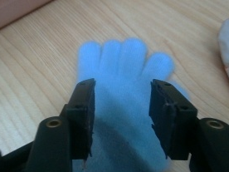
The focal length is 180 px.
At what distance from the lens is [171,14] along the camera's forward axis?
0.17 m

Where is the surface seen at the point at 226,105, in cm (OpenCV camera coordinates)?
(8.0, 1.4, 13.3)

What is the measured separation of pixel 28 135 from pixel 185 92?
0.12 metres

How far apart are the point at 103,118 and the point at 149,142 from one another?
2.7 cm

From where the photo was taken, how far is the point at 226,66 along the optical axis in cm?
13.4

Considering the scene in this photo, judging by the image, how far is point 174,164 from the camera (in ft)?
0.33

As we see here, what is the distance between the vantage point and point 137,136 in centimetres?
9.5

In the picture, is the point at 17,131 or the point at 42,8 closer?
the point at 17,131

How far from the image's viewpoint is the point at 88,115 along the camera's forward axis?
7.3 centimetres

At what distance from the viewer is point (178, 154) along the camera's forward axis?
7.4cm

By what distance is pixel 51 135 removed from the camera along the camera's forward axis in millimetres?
60

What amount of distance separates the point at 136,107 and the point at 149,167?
0.03 metres

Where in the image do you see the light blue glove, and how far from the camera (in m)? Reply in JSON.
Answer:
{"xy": [124, 111], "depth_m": 0.102}

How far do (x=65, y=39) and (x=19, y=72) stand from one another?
4.8cm

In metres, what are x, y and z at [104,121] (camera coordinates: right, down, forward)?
(-0.006, 0.020, 0.099)

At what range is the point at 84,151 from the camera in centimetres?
7.2

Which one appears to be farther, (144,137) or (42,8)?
(42,8)

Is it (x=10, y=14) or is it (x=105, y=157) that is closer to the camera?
(x=105, y=157)
